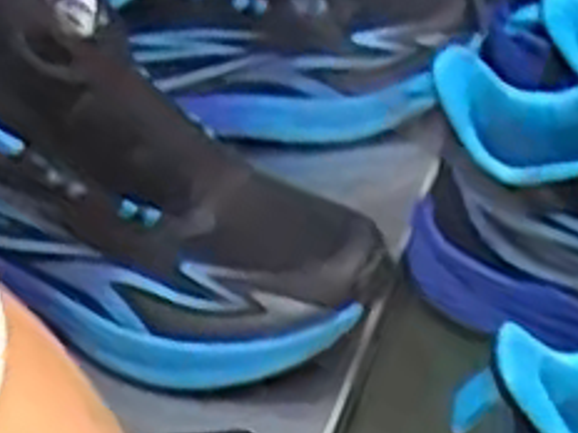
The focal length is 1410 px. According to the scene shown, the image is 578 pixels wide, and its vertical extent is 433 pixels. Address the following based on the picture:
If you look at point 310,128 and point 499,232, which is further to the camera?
point 310,128

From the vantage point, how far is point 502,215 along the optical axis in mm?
594

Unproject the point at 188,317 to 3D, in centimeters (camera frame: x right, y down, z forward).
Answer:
(-4.1, 4.1, 58.2)

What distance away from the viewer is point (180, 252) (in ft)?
1.905

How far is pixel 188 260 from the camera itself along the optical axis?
579 millimetres

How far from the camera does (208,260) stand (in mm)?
579

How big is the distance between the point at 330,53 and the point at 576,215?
17.5 cm

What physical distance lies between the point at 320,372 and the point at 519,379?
141 mm

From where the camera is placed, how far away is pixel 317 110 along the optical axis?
0.713 m

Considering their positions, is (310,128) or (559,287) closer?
(559,287)

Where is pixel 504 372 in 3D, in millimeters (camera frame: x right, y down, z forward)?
(71, 51, 460)

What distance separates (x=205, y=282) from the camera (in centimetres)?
57.7

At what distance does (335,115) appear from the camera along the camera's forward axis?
0.711m

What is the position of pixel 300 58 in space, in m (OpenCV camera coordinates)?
(0.006, -0.078, 0.698)

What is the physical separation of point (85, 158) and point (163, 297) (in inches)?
2.56

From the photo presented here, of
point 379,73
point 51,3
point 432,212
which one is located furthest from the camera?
point 379,73

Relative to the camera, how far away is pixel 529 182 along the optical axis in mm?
579

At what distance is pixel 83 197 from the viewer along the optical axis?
0.581 meters

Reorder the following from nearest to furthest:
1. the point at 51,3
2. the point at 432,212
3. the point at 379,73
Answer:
1. the point at 51,3
2. the point at 432,212
3. the point at 379,73

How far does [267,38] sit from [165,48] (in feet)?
0.164

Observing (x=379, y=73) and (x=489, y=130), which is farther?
(x=379, y=73)

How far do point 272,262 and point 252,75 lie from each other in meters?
0.158

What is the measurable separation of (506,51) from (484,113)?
0.389 feet
